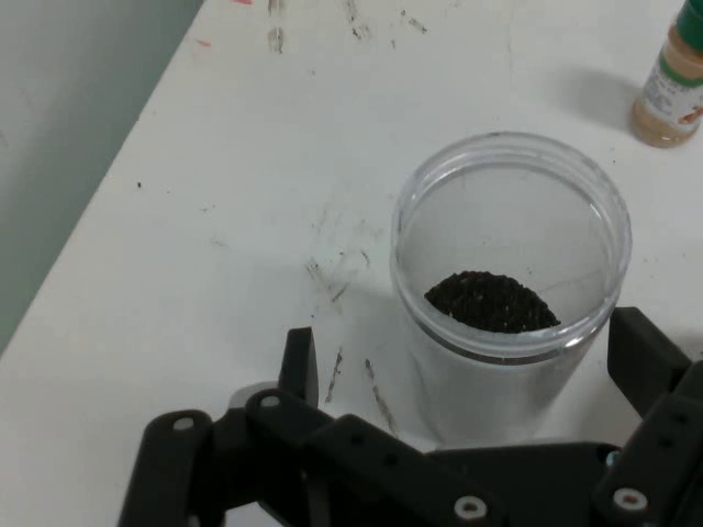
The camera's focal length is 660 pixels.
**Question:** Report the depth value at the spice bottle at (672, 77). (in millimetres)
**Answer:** 334

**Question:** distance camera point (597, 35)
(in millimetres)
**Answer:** 413

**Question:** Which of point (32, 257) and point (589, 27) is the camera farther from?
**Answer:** point (32, 257)

